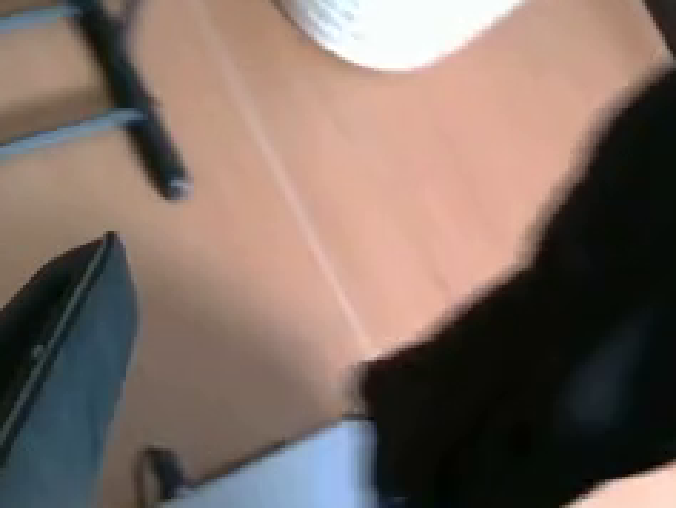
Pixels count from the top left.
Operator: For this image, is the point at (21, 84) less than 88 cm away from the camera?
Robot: No
